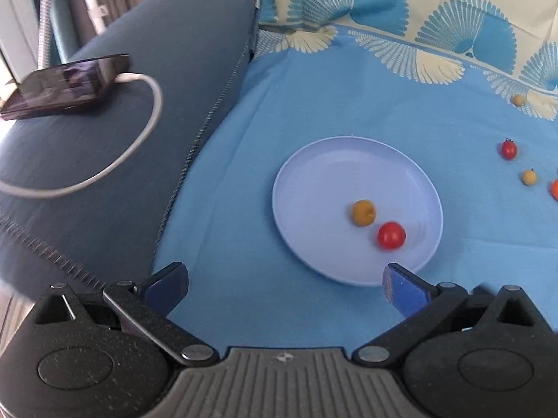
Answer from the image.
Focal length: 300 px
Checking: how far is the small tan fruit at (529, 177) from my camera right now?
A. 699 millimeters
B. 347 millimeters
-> B
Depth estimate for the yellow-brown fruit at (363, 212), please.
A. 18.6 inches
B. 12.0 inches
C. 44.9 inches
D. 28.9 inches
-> B
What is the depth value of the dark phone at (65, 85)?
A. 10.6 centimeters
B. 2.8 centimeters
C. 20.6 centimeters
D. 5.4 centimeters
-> C
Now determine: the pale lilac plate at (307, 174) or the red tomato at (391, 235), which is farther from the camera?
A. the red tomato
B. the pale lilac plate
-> B
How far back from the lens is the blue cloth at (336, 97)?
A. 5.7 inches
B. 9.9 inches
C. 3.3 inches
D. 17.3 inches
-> D
